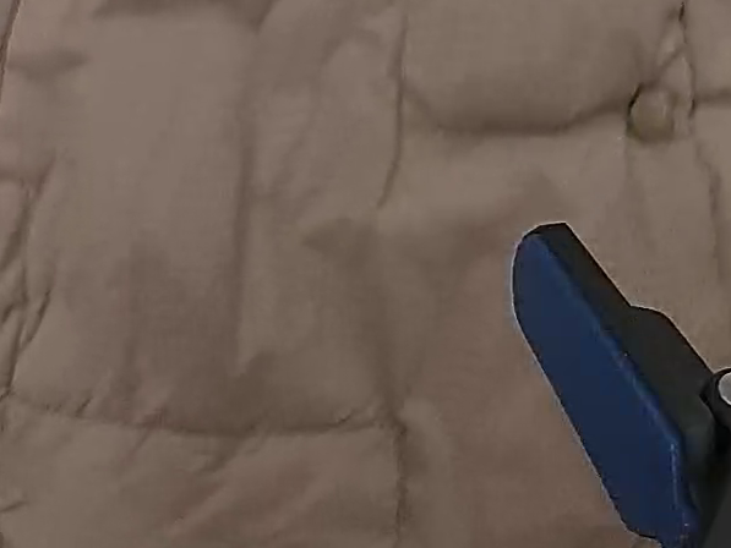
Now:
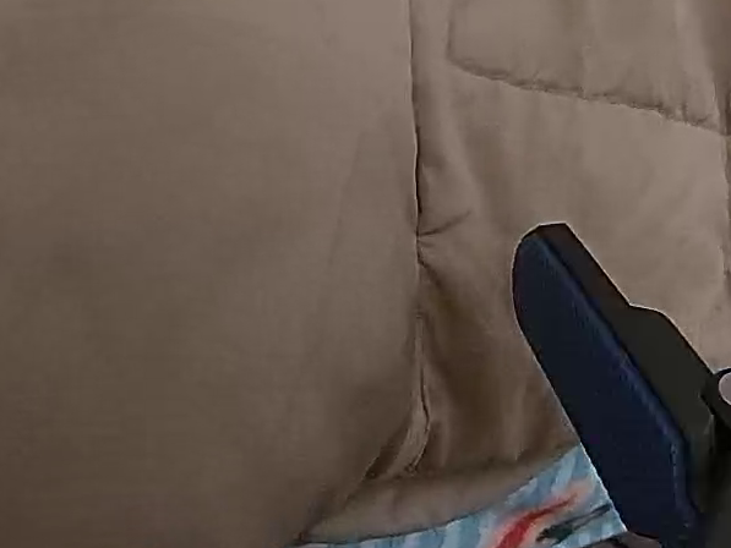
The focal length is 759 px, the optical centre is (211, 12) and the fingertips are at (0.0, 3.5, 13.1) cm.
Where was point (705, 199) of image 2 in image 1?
[330, 499]
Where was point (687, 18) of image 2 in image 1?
[308, 333]
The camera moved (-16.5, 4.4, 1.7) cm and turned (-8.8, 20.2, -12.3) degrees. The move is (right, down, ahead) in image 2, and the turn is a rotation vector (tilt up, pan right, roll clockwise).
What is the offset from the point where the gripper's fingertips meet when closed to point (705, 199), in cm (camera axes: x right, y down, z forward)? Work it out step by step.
Same point in image 1: (330, 499)
Lens distortion: too large to triangulate
Depth by eye: about 14.7 cm
Right of the camera: about 11.6 cm
Down from the camera: about 4.4 cm
From the fingertips = (right, down, depth) - fingertips = (11.6, 4.4, 14.7) - (0.0, 3.5, 13.1) = (11.6, 0.9, 1.6) cm
If I closed now, would that point be between the fingertips? no
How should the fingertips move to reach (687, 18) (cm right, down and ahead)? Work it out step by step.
Same point in image 1: (308, 333)
Lens distortion: too large to triangulate
Depth by eye: about 15.3 cm
Right of the camera: about 11.2 cm
Down from the camera: about 0.2 cm
From the fingertips = (right, down, depth) - fingertips = (11.2, 0.2, 15.3) - (0.0, 3.5, 13.1) = (11.2, -3.3, 2.2) cm
If I closed now, would that point be between the fingertips? no
